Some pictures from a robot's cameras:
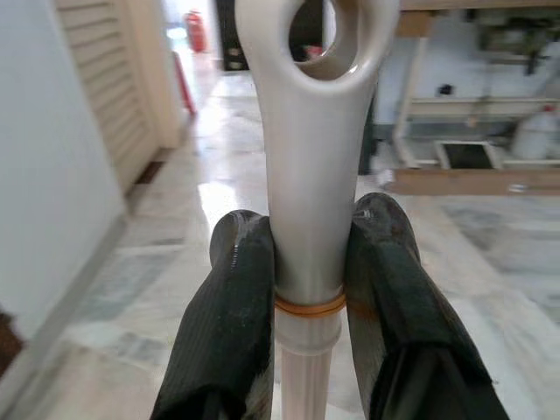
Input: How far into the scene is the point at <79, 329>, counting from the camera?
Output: 97.2 centimeters or so.
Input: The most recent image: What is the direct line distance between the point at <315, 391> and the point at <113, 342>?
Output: Close to 97.7 centimeters.
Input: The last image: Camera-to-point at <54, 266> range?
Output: It's roughly 94.2 centimeters from the lens.
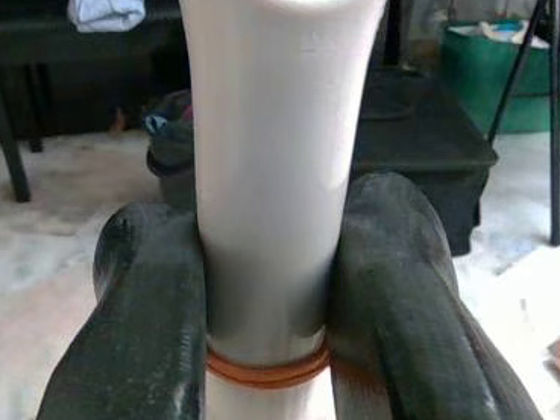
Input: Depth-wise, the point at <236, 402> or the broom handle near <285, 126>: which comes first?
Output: The broom handle near <285, 126> is closest.
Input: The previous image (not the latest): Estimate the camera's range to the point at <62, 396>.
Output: The camera is 84.7 centimeters from the point at <62, 396>.
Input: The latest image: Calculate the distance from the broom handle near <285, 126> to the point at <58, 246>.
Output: Around 128.9 centimeters, point to point.
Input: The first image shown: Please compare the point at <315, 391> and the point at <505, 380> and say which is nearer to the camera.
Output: The point at <315, 391> is nearer.
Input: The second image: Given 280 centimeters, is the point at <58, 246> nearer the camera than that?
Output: Yes
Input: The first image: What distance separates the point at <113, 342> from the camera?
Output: I'd estimate 93.8 centimeters.
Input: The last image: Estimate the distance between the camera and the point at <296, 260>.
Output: It's roughly 8.3 centimeters from the lens.
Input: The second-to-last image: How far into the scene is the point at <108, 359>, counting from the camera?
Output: Somewhere near 89.9 centimeters.
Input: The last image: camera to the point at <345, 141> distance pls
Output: Estimated at 7.8 centimeters.
